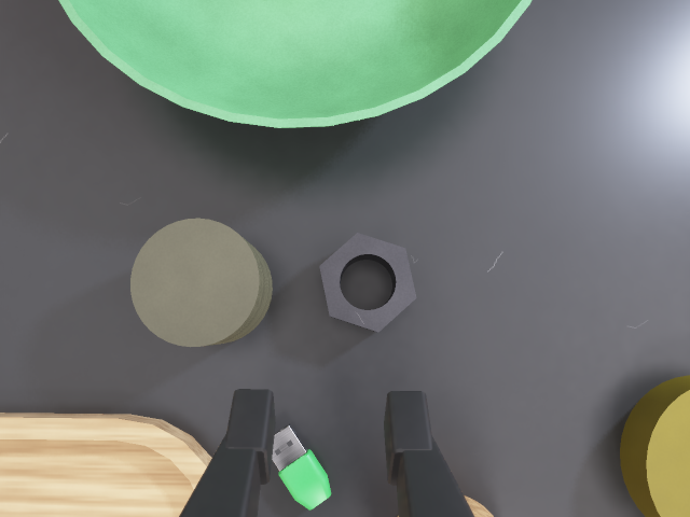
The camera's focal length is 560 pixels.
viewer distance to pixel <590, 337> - 21.7 cm
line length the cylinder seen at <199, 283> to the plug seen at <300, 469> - 7.7 cm
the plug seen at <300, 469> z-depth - 20.4 cm
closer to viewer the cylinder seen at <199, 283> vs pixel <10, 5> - the cylinder seen at <199, 283>
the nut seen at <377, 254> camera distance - 20.4 cm
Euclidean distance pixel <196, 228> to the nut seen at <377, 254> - 6.4 cm
